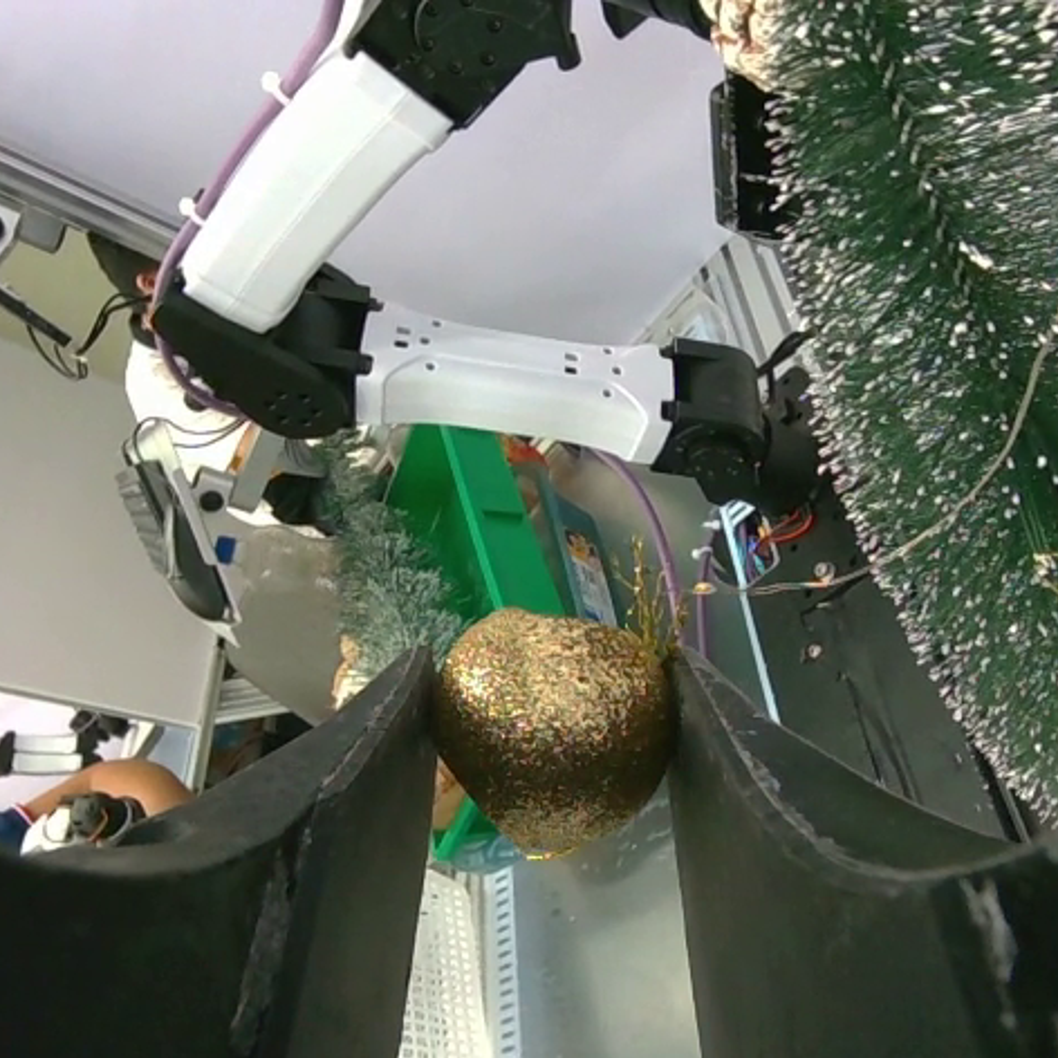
Always grabbing the rightmost remaining item in view, which of the tree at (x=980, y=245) or the gold ball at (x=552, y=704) gets picked second?
(1) the gold ball (2) the tree
Answer:
(1)
Would the tree sit on the right once the photo is rotated through 180 degrees?
(1) no (2) yes
Answer:
(1)
If this picture were rotated 90 degrees clockwise, which of the gold ball or the tree would be further left?
(1) the gold ball (2) the tree
Answer:
(1)
